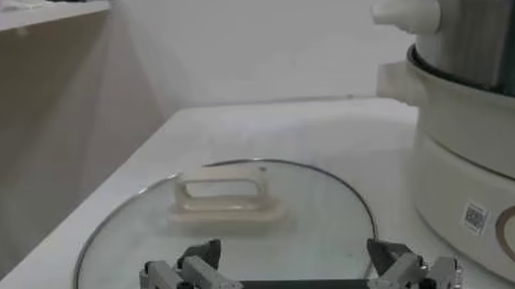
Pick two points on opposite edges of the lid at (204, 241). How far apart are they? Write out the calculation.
Real size ≈ 28.5 cm
Edge pixels: (75, 273), (363, 202)
Size in pixels = √((363 − 75)² + (273 − 202)²) = 297 px
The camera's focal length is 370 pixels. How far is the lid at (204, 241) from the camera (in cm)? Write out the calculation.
Depth = focal length × real size ÷ size in pixels = 370 × 28.5 ÷ 297 = 35.5 cm
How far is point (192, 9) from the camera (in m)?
0.638
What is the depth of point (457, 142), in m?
0.266
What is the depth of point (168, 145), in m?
0.570
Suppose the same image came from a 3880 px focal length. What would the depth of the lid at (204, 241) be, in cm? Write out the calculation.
Depth = focal length × real size ÷ size in pixels = 3880 × 28.5 ÷ 297 = 372.3 cm
